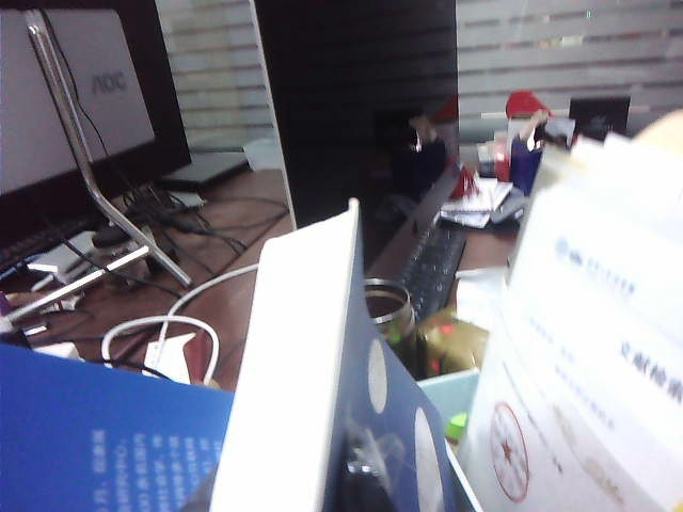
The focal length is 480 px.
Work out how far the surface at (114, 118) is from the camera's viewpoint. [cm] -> 86.5
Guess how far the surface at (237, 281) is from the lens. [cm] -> 84.1
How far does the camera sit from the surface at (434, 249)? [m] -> 0.834
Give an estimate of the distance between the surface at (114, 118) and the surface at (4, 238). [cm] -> 28.2
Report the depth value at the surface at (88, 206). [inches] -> 32.6
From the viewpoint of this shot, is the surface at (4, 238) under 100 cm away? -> Yes
